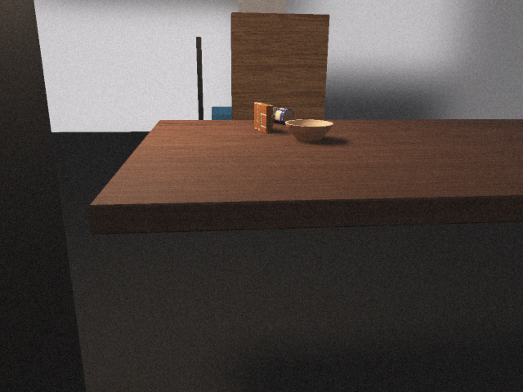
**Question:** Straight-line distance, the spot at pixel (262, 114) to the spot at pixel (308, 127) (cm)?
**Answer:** 13.4

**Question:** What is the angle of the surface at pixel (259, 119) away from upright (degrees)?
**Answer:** 0

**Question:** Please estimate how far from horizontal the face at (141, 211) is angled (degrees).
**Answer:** 90

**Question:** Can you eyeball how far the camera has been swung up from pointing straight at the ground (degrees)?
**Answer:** 72

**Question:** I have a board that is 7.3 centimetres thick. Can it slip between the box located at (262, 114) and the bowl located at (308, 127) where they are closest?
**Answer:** nope

